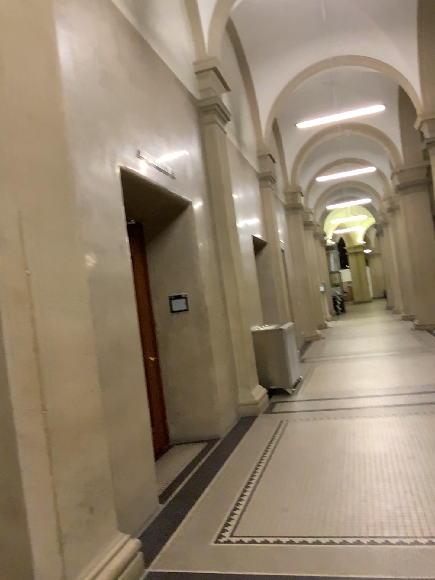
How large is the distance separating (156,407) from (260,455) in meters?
1.06

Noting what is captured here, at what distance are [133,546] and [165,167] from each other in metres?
3.25

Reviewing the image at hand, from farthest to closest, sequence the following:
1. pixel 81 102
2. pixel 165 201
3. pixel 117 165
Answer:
pixel 165 201 > pixel 117 165 > pixel 81 102

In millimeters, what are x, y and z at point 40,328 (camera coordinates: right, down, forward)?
(-872, 223, 2387)

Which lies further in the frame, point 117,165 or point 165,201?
point 165,201

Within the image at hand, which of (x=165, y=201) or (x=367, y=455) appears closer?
(x=367, y=455)

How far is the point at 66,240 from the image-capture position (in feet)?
8.66

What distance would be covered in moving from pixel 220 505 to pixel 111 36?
12.6 feet

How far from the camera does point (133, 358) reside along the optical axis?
347 centimetres

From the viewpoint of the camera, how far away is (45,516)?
2.30 m

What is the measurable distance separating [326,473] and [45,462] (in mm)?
2382

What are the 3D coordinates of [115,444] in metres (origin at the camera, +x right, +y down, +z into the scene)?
(-0.67, 1.07, 3.21)

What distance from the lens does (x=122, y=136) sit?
158 inches

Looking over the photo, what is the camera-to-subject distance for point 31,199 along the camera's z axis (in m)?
2.48

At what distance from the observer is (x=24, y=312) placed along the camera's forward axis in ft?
7.80

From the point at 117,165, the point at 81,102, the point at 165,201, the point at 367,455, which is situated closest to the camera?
the point at 81,102

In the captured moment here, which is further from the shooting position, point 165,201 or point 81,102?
point 165,201

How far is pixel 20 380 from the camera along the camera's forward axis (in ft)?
7.59

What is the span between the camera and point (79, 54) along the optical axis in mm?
3447

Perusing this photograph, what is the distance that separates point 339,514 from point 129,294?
213cm

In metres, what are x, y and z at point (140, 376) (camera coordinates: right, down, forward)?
(-0.55, 0.66, 3.46)

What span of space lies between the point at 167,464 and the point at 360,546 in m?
2.08

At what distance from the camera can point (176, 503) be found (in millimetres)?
3707
